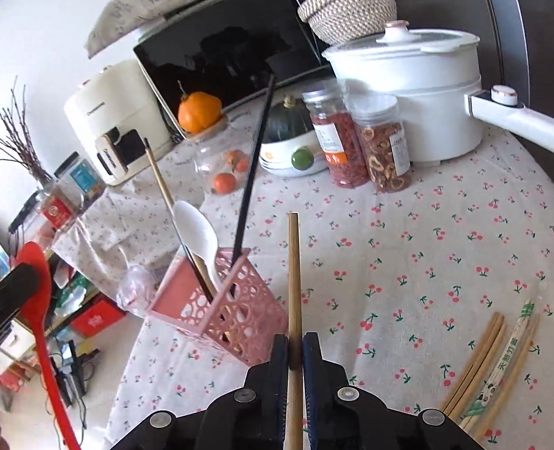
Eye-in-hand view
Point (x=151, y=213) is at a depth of 66 cm.
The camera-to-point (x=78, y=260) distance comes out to 67 cm.
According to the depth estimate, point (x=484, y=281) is 20 cm from the camera.
